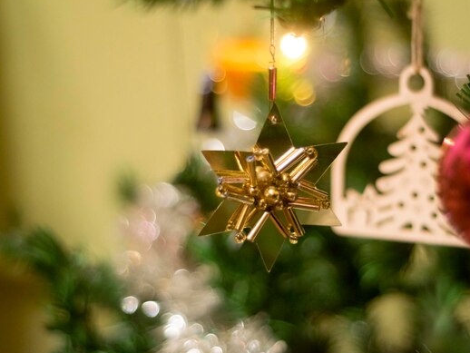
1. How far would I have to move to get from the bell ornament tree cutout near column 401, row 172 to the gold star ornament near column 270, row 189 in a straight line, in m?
0.084 meters.
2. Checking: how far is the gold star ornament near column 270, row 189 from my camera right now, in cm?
32.4 centimeters.
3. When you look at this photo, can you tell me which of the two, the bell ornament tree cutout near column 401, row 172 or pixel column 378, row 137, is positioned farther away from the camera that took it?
Pixel column 378, row 137.
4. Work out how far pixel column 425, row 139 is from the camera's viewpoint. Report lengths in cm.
37.5 centimeters.
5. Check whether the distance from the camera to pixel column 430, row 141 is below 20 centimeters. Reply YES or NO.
NO.
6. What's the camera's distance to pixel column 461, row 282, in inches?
16.0 inches.
